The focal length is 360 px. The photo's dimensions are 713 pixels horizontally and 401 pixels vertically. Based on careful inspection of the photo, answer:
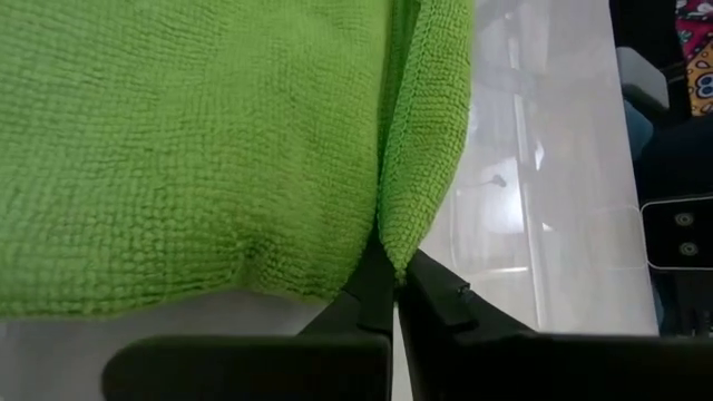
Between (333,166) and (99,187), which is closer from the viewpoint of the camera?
(99,187)

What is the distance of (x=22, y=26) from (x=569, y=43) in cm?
25.0

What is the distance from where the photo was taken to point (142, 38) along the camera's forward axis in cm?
8.4

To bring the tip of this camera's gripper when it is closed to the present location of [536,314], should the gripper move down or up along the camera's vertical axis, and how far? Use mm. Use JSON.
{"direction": "down", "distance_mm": 28}

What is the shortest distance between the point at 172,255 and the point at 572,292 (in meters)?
0.178

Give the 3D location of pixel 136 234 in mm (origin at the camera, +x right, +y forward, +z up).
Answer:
(-46, 73, -6)

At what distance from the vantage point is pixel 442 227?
0.129m

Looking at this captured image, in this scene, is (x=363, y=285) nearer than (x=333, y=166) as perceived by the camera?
Yes

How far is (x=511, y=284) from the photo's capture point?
0.146 metres

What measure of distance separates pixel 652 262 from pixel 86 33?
0.963 feet

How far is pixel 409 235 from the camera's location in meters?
0.101

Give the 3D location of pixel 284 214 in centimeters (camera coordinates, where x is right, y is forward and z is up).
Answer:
(-1.9, 9.2, -0.3)

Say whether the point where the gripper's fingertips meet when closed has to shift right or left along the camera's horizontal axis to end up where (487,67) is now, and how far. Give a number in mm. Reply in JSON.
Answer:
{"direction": "right", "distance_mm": 48}

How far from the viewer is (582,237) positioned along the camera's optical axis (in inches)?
7.49

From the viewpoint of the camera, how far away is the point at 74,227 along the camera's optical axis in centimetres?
6.8

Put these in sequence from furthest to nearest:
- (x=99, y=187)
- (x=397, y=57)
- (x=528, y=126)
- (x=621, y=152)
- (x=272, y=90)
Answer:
1. (x=621, y=152)
2. (x=528, y=126)
3. (x=397, y=57)
4. (x=272, y=90)
5. (x=99, y=187)

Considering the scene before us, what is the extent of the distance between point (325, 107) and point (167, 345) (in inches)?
3.29

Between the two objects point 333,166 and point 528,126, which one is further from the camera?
point 528,126

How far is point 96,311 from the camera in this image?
0.069 meters

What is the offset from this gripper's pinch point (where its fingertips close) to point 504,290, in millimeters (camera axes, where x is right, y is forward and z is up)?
(47, 33, -15)

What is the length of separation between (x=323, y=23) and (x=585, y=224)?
0.170 meters

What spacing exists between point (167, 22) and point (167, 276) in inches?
2.40

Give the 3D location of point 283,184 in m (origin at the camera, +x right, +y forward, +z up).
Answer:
(-0.020, 0.093, 0.005)

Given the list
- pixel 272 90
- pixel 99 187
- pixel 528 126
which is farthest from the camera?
pixel 528 126

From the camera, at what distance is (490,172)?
0.498 ft

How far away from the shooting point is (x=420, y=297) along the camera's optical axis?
0.240 feet

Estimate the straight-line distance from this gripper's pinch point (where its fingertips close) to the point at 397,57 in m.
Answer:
0.073
